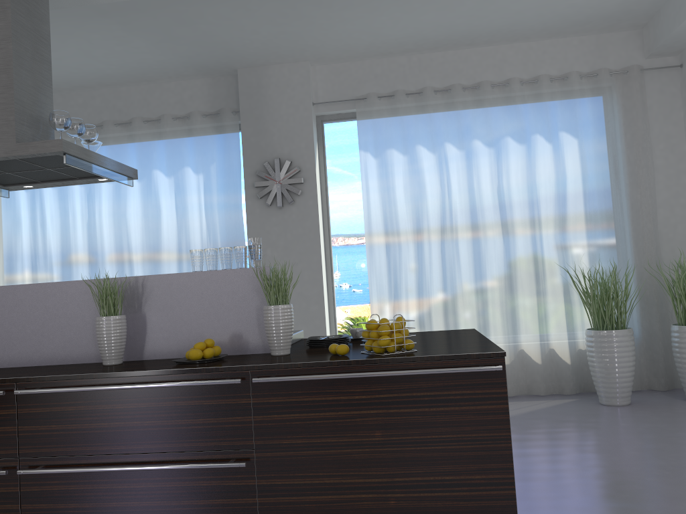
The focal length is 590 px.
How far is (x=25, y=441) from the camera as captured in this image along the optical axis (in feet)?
8.84

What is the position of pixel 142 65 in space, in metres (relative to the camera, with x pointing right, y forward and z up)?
(-1.99, 5.90, 1.90)

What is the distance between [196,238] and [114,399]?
368 centimetres

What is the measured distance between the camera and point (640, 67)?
5.73m

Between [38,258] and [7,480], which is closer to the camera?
[7,480]

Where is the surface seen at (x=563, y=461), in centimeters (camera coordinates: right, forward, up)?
(136, 368, -127)

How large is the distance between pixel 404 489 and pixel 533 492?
1073 millimetres

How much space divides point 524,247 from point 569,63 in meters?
1.89

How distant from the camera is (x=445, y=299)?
19.2ft

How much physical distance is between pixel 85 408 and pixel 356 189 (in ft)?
13.2

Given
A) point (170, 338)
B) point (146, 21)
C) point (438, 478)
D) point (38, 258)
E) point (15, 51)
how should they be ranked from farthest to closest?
point (38, 258)
point (146, 21)
point (15, 51)
point (170, 338)
point (438, 478)

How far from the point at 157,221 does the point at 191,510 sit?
4190mm

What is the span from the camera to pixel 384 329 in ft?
8.69

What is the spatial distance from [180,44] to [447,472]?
4567 mm

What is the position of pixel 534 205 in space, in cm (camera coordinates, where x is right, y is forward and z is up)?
(188, 582, 51)

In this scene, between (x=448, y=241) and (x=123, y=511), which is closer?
(x=123, y=511)

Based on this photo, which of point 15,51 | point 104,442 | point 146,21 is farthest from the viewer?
point 146,21

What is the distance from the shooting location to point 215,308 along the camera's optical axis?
3.10 metres

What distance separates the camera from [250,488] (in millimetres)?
2563

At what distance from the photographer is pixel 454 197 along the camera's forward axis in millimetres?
5929

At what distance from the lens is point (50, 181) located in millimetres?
4130

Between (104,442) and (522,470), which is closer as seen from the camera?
(104,442)

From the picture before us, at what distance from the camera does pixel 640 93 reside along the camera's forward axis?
571cm
